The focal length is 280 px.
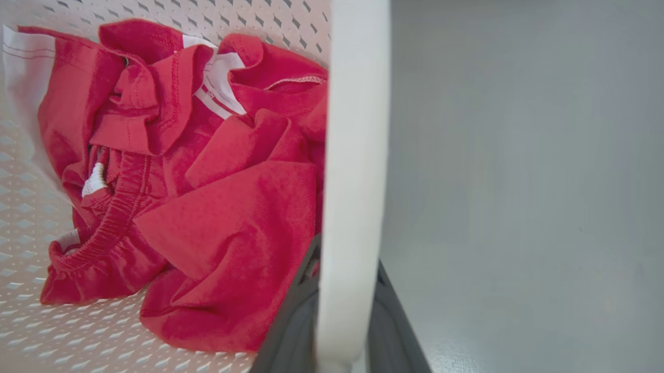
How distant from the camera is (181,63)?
17.3 centimetres

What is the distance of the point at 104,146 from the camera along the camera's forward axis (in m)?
0.185

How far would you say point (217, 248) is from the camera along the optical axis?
13.6 cm

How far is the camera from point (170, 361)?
0.155 meters

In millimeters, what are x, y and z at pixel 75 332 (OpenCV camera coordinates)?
(-149, 84, 157)

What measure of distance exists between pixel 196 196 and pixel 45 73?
0.485 feet

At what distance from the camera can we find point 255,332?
153mm

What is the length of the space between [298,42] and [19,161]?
19.5 cm

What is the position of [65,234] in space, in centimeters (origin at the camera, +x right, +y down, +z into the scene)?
(-17.7, 3.2, 18.7)

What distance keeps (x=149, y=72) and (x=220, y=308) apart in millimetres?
143

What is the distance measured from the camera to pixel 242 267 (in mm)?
137

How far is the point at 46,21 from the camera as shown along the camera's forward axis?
0.169 metres

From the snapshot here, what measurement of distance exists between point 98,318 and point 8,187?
0.103 m

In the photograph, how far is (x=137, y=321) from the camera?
0.565 feet

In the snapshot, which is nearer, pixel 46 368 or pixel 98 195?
pixel 46 368

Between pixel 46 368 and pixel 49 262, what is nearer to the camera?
pixel 46 368

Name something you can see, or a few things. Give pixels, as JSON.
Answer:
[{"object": "handle", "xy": [357, 129]}]
